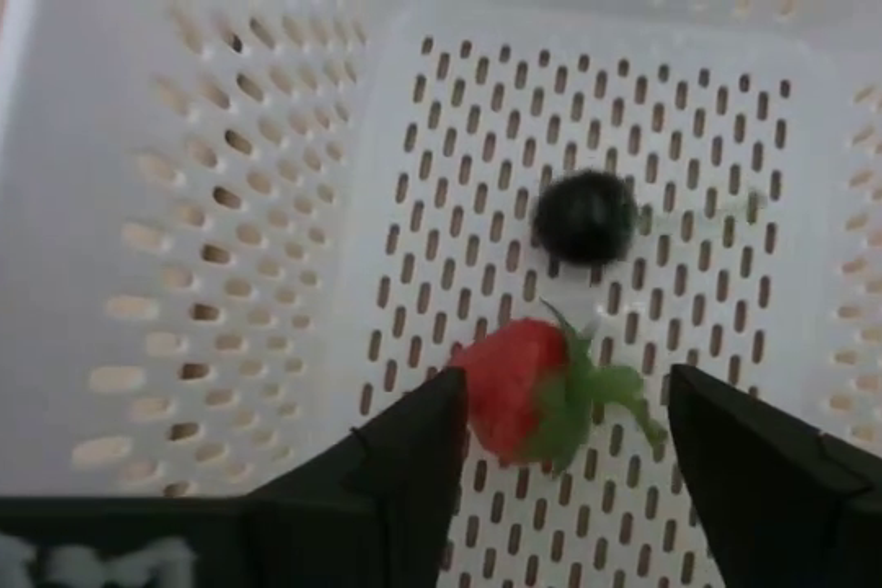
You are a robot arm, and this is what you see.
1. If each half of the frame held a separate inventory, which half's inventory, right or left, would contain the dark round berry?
Right.
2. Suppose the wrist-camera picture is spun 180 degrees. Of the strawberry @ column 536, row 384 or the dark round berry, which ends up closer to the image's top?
The strawberry.
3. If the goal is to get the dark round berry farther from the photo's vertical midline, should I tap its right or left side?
Left.
